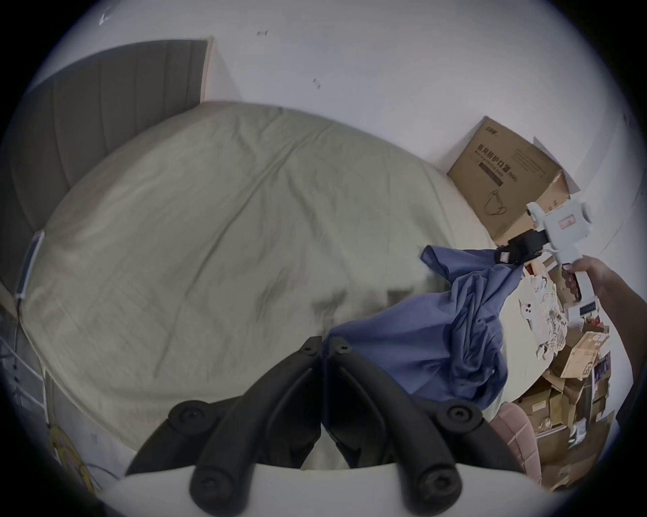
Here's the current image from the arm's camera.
**Which one is deeper in the image, the spot at pixel x=397, y=158 or the spot at pixel x=229, y=365?**
the spot at pixel x=397, y=158

**The spot at pixel x=441, y=273 is how far from the camera? Roughly is fine. Spell it out.**
thirteen inches

**The spot at pixel x=353, y=262 or the spot at pixel x=392, y=152: which one is nearer the camera?**
the spot at pixel x=353, y=262

**How far from the camera would you say the spot at pixel x=363, y=228 is? Roughly is fine. Spell it out.**
thirteen inches

**What distance is there between the spot at pixel x=397, y=158 and the spot at pixel x=229, y=365? Roughly is fine. Spell it out.**
thirty-five inches

**Let me know the depth of the spot at pixel x=410, y=169. Roughly is fine. Spell it out.**
twenty-seven inches

